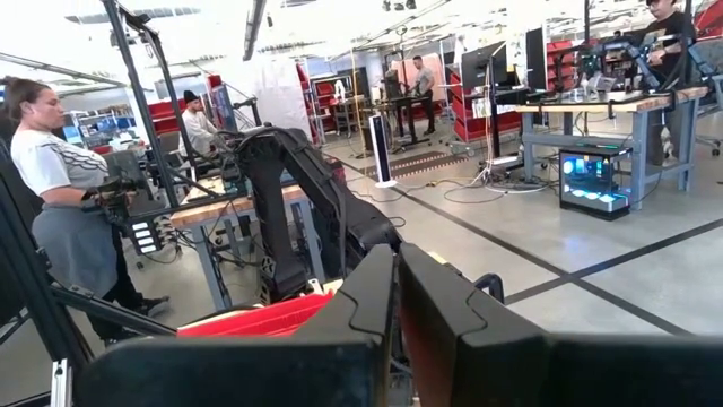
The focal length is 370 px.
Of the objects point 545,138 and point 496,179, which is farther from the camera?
point 496,179

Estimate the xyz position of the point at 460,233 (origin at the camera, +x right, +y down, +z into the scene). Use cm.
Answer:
(83.1, 27.7, 301.5)

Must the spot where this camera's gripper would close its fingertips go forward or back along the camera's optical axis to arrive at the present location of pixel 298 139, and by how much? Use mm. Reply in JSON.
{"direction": "forward", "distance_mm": 429}

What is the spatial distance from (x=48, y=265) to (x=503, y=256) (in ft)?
8.156

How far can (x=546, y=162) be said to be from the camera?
12.608ft

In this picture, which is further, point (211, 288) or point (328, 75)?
point (328, 75)

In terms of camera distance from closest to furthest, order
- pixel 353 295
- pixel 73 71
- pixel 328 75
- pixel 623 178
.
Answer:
pixel 353 295 < pixel 623 178 < pixel 73 71 < pixel 328 75

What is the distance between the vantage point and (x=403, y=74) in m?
5.281

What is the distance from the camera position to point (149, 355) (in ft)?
0.108

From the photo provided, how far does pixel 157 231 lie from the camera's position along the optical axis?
1965mm

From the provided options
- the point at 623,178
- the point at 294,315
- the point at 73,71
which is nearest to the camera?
the point at 294,315

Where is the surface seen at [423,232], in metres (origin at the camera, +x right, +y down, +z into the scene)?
(0.548, 0.281, 3.178)

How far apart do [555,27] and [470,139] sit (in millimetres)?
1580

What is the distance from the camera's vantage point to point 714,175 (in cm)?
311.1

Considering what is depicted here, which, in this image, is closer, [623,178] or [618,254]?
[618,254]

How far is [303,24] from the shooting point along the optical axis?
492.4cm

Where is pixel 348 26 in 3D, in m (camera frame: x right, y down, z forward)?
(-0.169, -2.459, 5.119)

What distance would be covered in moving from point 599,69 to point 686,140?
0.894 m

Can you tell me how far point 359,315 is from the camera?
0.208 feet

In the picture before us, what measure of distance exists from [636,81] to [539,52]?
998mm

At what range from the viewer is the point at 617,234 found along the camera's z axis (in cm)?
249.8

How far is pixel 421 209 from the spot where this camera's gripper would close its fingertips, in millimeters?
3642

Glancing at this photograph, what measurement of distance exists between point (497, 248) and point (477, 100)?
2254mm

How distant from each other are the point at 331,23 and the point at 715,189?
4572 millimetres

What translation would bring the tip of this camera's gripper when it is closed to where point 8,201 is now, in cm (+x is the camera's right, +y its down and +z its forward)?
(-53.5, -1.6, 42.4)

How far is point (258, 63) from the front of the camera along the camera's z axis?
3.379 meters

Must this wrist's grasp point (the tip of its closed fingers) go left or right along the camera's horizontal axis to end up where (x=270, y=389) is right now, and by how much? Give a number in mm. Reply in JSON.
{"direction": "left", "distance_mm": 19}
